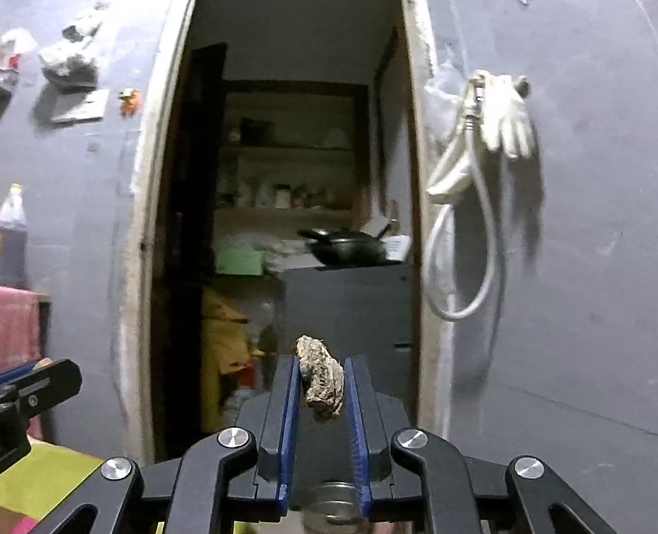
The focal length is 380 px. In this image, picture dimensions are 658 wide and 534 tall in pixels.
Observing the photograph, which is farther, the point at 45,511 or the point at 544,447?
the point at 544,447

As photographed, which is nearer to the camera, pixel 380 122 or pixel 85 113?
pixel 85 113

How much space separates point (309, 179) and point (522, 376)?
1746 mm

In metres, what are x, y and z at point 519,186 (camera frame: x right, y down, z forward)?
(0.401, -0.168, 0.721)

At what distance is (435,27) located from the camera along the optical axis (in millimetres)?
935

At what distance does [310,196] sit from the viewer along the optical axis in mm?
2170

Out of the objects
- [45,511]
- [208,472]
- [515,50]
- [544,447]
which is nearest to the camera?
[208,472]

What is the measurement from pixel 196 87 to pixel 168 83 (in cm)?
91.2

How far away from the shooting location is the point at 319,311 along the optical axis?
3.906 ft

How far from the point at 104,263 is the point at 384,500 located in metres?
0.895

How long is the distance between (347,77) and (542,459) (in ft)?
7.254

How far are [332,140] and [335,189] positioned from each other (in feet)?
1.008

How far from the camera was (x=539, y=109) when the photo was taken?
0.623 metres

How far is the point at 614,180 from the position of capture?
0.444 metres

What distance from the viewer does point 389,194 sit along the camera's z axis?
1906 mm

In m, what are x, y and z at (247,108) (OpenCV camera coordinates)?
(-0.498, -0.984, 2.192)

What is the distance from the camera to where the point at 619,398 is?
413mm

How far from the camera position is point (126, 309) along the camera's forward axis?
2.570 ft

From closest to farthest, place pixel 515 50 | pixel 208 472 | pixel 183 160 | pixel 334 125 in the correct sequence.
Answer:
1. pixel 208 472
2. pixel 515 50
3. pixel 183 160
4. pixel 334 125

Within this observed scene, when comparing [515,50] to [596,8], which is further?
[515,50]

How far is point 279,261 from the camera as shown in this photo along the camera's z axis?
201.7 centimetres

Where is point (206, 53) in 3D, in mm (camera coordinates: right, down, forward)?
(-611, -1086, 1650)

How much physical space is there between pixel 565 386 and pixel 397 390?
715 mm
